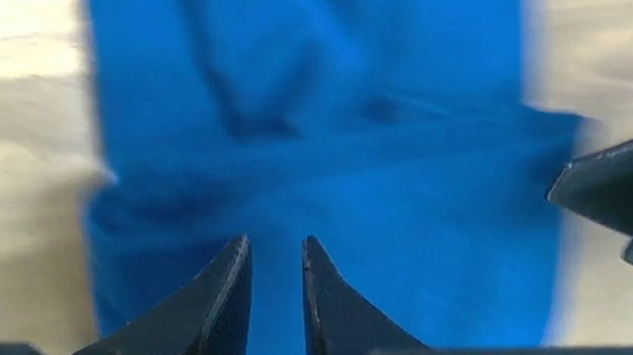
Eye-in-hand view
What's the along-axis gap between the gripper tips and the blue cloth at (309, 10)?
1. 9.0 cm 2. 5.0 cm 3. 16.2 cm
1

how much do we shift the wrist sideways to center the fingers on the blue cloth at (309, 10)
1.0 cm to the right

